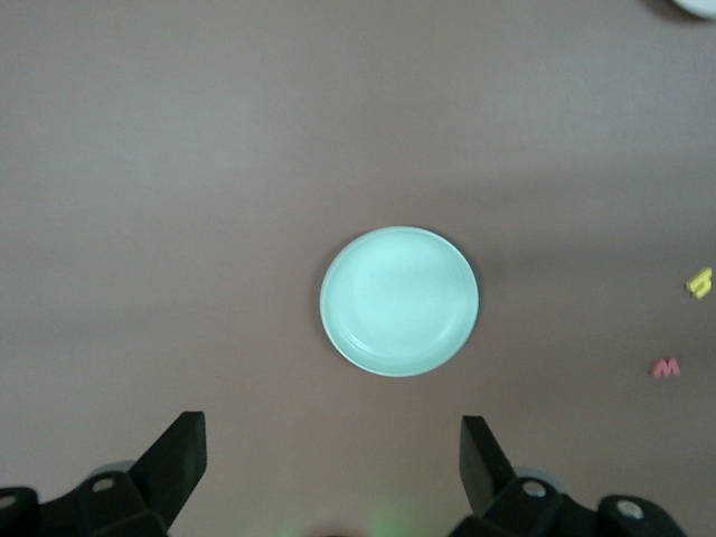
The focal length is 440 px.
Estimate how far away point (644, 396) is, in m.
0.623
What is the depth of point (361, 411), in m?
0.616
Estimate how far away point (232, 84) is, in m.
0.504
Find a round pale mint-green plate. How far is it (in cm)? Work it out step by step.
Pixel: (398, 291)
Edges: (320, 301), (478, 301)
Size in pixels = 478 - 320 = 158 px
Real size ≈ 20.0 cm
Depth = focal length * real size / size in pixels = 440 * 20.0 / 158 = 55.7 cm
